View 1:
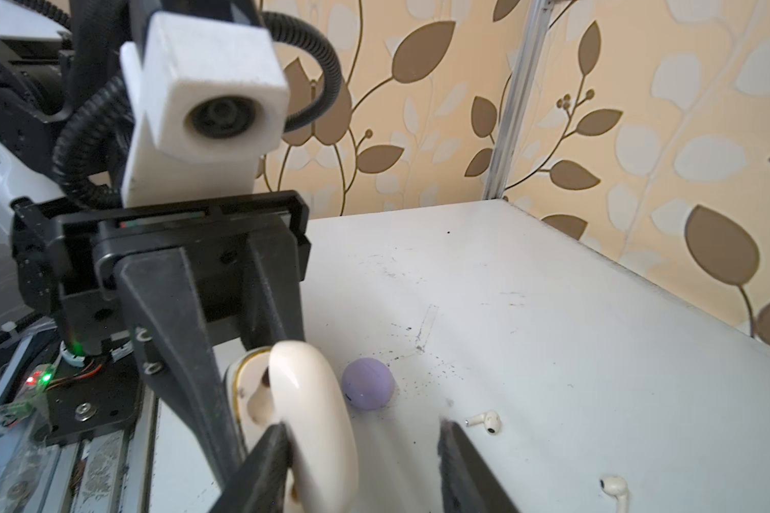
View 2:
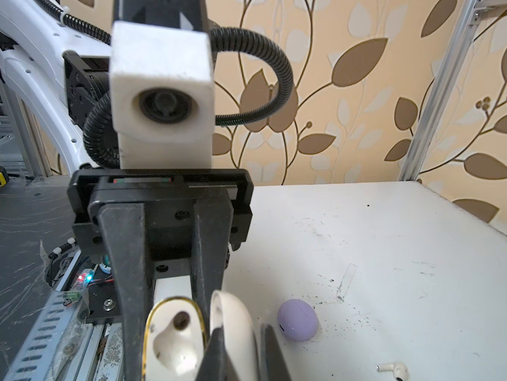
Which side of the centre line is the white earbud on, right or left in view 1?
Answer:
right
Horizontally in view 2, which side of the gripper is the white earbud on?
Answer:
right
